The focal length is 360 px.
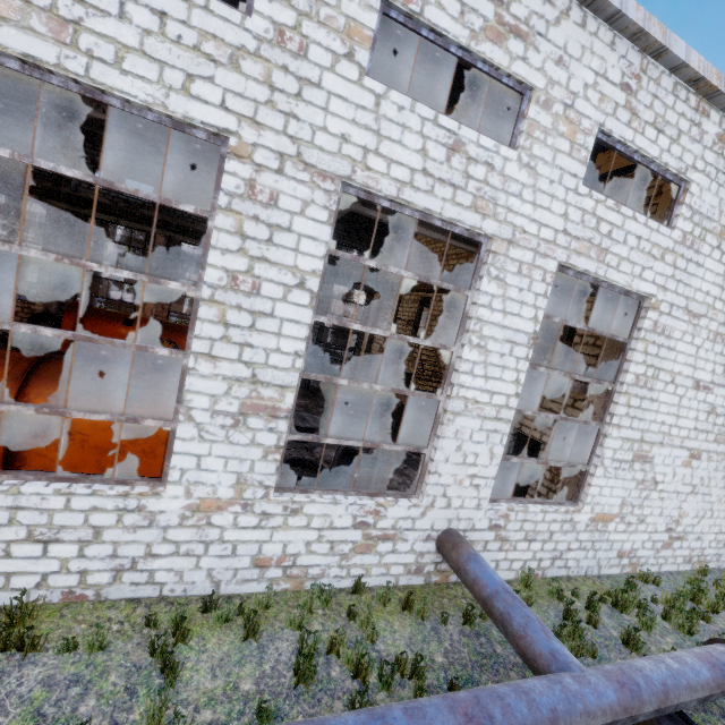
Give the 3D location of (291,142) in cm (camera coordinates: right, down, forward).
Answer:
(-100, -311, 511)

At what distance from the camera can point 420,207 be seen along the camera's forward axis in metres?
5.92

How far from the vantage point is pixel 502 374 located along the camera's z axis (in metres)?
7.12

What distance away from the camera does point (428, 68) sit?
8492mm

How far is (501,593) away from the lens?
584 centimetres

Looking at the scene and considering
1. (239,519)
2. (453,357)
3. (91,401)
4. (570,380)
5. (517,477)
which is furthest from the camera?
(517,477)

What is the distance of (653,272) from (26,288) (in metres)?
46.6

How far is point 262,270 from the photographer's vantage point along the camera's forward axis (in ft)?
17.4

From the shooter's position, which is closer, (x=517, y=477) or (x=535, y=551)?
(x=535, y=551)

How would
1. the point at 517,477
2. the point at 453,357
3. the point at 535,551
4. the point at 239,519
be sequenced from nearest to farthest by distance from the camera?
the point at 239,519 → the point at 453,357 → the point at 535,551 → the point at 517,477

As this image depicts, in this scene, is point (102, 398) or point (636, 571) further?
point (636, 571)

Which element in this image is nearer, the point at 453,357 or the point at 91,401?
the point at 453,357

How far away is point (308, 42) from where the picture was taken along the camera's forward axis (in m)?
4.95

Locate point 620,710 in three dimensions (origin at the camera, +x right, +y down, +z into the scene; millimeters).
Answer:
(3116, 4212, 4383)

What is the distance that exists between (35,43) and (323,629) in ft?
28.3

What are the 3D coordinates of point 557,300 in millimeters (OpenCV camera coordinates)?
(6149, -1943, 11406)

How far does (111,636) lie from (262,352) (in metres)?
4.37

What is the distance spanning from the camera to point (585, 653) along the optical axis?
6.65 meters

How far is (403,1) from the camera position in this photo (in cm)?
524

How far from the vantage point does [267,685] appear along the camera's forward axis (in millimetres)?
4805

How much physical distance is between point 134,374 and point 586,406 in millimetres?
11172

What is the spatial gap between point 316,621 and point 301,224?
20.8 feet

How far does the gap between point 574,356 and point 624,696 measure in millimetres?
7963
